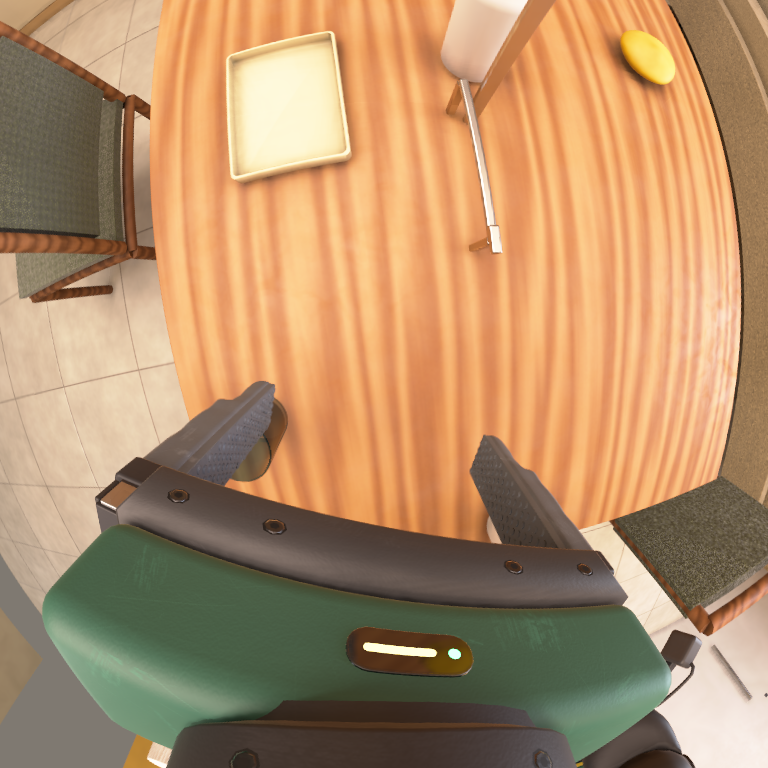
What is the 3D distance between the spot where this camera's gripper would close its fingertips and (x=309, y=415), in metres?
0.237

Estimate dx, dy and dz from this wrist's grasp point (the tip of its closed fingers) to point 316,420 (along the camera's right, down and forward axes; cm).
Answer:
(-7.4, 1.8, 22.4)

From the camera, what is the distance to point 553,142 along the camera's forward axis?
323mm

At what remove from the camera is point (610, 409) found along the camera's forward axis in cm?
41.1

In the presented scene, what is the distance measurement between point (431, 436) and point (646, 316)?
0.327m

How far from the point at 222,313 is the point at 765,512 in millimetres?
1274

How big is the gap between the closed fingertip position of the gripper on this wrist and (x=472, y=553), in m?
0.117

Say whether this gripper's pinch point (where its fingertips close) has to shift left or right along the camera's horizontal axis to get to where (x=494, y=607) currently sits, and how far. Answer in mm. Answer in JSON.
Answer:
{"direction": "right", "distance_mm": 25}

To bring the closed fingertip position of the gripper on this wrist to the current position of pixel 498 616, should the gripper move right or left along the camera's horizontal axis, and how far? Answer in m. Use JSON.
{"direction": "right", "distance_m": 0.024}

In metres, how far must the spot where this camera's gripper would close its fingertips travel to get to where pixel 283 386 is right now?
0.240

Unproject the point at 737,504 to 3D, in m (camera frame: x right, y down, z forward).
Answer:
(0.958, 0.327, 0.594)

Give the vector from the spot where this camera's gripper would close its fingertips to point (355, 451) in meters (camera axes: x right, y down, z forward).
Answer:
(-0.030, 0.055, 0.234)

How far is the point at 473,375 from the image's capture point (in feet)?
1.300

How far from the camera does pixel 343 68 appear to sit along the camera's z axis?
0.298 metres

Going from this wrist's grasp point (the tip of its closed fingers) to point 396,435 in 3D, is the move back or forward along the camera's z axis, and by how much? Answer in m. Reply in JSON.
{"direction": "forward", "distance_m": 0.230}

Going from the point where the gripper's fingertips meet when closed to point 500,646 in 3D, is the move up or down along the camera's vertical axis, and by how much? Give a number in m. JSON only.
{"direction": "down", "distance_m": 0.017}

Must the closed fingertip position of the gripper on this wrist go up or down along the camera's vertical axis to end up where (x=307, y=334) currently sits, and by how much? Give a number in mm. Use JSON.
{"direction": "up", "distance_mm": 78}

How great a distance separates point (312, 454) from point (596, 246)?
0.426 meters

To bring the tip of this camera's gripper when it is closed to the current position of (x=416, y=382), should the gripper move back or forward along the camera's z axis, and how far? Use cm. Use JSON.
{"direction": "forward", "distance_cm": 21.3}

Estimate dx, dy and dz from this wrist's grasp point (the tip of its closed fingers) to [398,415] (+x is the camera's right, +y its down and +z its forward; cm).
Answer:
(2.0, 1.1, 22.3)
